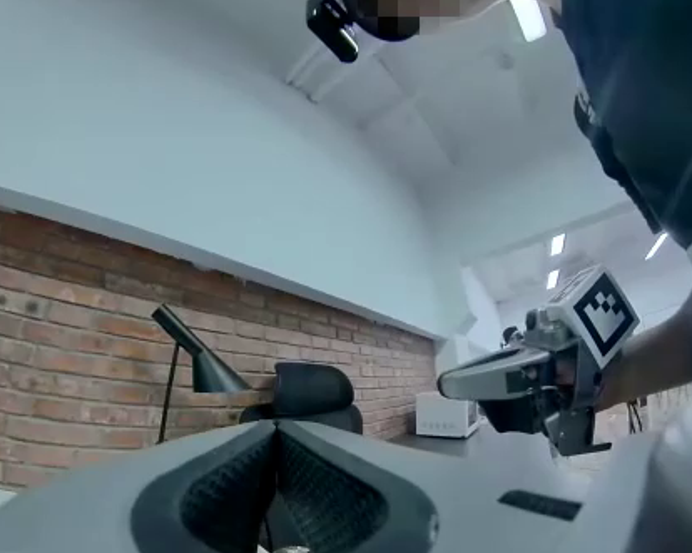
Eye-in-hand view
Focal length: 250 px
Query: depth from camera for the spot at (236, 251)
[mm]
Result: 692 mm.
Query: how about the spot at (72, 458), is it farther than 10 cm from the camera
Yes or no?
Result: Yes.
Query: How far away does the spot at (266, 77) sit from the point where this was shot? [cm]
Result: 119.1 cm.
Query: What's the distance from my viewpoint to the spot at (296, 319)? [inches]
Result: 39.0 in.
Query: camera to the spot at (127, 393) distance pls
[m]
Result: 0.429 m.
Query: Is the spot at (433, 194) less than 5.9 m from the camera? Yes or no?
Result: Yes.
